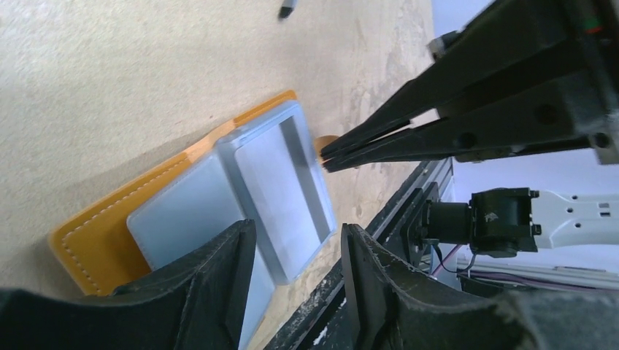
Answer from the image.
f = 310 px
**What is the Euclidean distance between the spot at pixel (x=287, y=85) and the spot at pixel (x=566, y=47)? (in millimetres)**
152 millimetres

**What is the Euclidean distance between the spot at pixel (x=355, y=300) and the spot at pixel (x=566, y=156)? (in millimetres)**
707 millimetres

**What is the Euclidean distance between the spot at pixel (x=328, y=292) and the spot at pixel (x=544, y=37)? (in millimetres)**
222 millimetres

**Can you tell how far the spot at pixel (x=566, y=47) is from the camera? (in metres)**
0.107 metres

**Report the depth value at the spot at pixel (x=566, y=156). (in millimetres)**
614 millimetres

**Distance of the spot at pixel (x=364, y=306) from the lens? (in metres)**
0.091 metres

